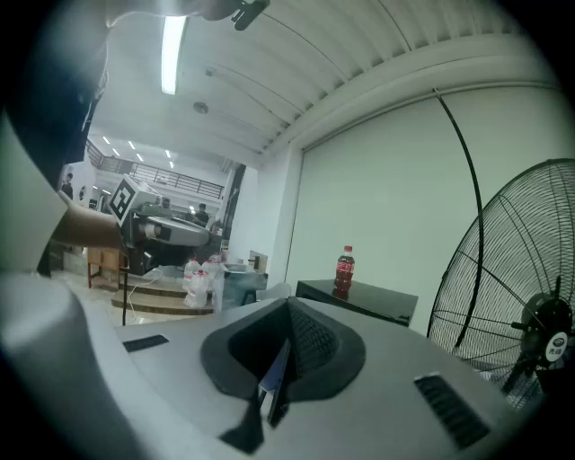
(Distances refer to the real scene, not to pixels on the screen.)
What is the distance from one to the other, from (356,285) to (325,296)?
0.241 metres

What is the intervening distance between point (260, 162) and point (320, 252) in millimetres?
2167

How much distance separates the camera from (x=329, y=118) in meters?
1.207

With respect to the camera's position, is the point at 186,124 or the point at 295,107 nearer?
the point at 295,107

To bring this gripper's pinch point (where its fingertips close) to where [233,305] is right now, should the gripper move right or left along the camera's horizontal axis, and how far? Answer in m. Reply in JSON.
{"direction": "left", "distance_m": 0.576}

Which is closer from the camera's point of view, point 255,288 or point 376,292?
point 376,292

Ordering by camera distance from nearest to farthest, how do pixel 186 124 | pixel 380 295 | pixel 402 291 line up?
pixel 380 295, pixel 402 291, pixel 186 124

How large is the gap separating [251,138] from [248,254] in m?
2.004

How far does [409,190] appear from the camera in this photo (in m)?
0.742

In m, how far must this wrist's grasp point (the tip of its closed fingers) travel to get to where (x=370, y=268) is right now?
1.023

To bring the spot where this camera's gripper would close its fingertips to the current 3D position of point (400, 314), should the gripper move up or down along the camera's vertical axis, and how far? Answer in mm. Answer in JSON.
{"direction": "down", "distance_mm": 143}

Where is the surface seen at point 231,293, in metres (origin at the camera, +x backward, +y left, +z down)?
(-1.267, 0.587, 0.646)

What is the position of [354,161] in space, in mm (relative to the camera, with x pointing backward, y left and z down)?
(-1140, -630, -663)

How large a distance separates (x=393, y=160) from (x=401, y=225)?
528 mm

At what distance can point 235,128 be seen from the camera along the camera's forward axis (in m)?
1.815

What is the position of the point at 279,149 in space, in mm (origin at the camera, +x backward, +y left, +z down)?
(-2012, 139, -1317)

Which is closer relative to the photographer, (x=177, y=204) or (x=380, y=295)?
(x=380, y=295)

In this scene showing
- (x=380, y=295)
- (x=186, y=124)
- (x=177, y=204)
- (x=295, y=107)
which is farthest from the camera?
(x=177, y=204)

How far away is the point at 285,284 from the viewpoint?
1.426 m

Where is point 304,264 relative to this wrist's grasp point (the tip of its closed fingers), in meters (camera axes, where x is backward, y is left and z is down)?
(-1.350, -0.179, 0.320)

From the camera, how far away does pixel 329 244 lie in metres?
1.239

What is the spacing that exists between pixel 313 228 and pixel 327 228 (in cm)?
19.2

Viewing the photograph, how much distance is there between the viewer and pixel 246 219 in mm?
2578

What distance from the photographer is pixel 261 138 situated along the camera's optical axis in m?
2.067

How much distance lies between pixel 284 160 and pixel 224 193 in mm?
5328

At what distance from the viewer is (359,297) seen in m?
0.368

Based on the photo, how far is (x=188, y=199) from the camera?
221.31 inches
